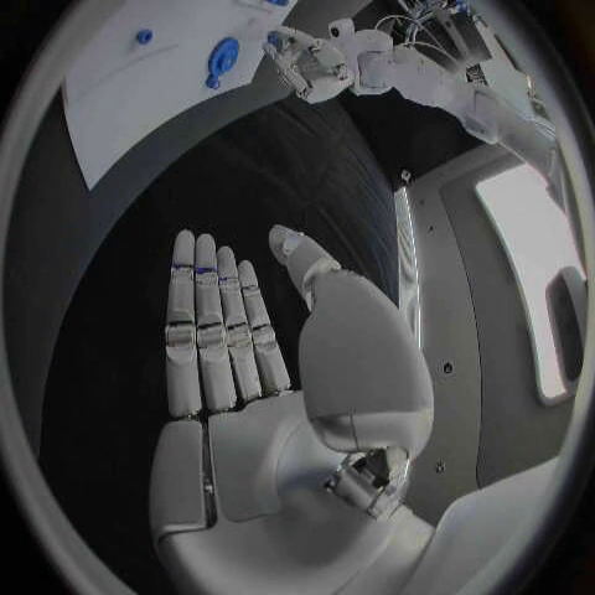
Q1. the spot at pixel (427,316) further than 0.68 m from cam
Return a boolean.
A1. True

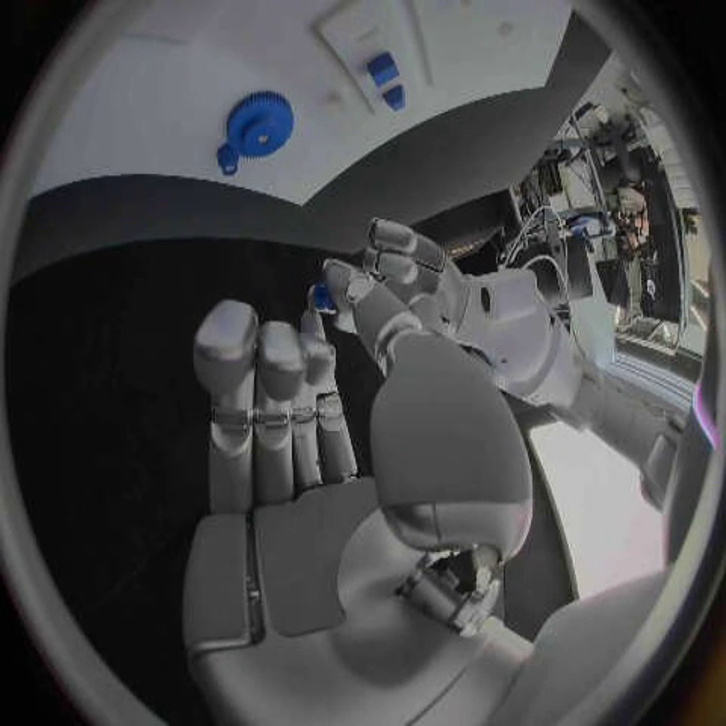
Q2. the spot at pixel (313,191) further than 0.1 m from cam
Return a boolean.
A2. True

